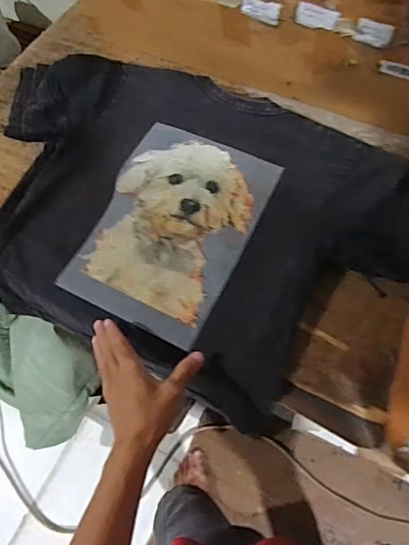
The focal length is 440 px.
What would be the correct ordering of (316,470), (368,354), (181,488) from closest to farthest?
(368,354) → (181,488) → (316,470)

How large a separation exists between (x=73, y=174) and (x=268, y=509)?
3.545ft

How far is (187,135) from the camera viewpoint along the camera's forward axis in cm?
67.7

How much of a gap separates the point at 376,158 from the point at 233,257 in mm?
257

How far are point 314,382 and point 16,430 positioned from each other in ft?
3.766

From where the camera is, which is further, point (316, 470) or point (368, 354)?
point (316, 470)

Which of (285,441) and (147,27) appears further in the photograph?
(285,441)

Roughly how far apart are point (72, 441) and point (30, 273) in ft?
2.986

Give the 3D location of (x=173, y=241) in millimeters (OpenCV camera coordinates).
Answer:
(-43, -46, 619)

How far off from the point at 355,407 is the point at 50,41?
0.798m

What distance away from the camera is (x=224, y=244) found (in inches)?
23.96

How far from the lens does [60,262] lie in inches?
25.00

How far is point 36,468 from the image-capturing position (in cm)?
137.4

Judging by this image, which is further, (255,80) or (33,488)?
(33,488)

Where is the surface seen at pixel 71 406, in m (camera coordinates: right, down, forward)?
(-0.319, 0.316, 1.134)

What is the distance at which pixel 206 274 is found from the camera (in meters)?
0.598

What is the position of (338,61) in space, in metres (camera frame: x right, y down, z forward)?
(0.187, -0.295, 0.572)

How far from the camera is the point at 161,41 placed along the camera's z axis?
70.6 cm

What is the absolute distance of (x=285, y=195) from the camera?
2.035 feet

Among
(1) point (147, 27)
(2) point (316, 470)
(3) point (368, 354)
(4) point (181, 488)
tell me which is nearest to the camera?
(3) point (368, 354)

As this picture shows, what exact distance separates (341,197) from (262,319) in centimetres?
20.4

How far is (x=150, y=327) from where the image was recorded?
23.09 inches

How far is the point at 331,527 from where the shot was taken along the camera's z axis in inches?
50.25
